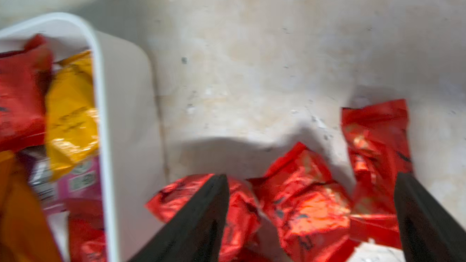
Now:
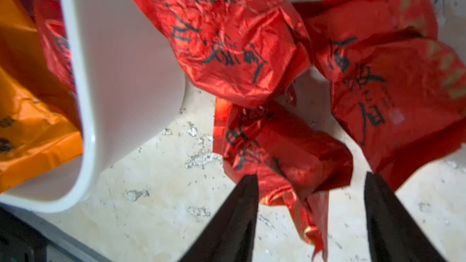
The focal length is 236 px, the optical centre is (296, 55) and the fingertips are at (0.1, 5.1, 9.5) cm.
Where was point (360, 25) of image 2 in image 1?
[286, 187]
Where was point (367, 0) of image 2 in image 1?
[287, 171]
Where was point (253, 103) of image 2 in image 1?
[230, 257]
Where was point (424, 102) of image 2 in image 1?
[332, 226]
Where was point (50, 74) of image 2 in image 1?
out of view
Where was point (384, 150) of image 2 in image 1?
out of view
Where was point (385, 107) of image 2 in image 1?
[312, 235]
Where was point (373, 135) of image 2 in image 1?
[307, 257]
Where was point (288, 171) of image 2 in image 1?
out of view
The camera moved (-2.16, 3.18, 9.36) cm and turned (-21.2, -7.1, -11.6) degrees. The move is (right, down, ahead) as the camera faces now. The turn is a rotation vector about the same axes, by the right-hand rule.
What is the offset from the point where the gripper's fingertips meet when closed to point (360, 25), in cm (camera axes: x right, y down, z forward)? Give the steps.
Same point in image 1: (286, 187)
Lens distortion: small, but non-square pixels can throw off triangulation
Depth by eye ≈ 9.8 cm
Right of the camera = (x − centre x) × depth / focal length = (360 − 296) × 9.8 / 236 = 2.7 cm
Down from the camera = (y − centre y) × depth / focal length = (25 − 55) × 9.8 / 236 = -1.2 cm
From the fingertips = (right, down, depth) − fingertips = (2.7, -1.2, 9.8) − (0.1, 5.1, 9.5) = (2.6, -6.3, 0.3) cm
Is that point where the fingertips would close? no
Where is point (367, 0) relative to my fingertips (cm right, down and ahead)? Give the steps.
Same point in image 1: (287, 171)
Lens distortion: small, but non-square pixels can throw off triangulation
Depth by eye ≈ 9.7 cm
Right of the camera ≈ 2.9 cm
Down from the camera ≈ -2.1 cm
From the fingertips = (right, down, depth) − fingertips = (2.9, -2.1, 9.7) − (0.1, 5.1, 9.5) = (2.8, -7.2, 0.2) cm
Is that point where the fingertips would close? no
